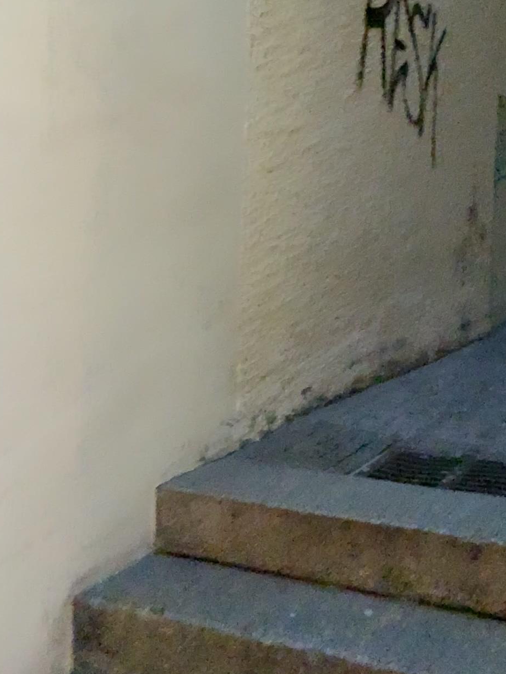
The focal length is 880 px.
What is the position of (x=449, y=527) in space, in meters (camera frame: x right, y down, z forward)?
(0.46, 0.44, 2.08)

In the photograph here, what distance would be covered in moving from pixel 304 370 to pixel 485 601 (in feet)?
4.52

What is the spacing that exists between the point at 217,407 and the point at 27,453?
84 centimetres

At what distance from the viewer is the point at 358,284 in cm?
359

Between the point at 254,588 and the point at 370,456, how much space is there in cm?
77

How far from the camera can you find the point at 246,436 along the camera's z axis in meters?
2.86

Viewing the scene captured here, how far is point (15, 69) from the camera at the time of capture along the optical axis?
1817 millimetres

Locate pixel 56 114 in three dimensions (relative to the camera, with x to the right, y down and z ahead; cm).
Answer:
(-44, -50, 194)

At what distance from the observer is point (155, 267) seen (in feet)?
7.72

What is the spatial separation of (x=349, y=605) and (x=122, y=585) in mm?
551

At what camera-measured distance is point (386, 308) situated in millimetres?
3925

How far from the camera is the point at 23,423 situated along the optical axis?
1939 millimetres

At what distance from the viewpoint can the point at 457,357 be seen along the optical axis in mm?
4717

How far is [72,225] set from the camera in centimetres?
204

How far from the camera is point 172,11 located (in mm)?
2316

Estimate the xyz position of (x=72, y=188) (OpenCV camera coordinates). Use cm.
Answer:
(-42, -34, 202)

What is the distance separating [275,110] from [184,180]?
60 centimetres
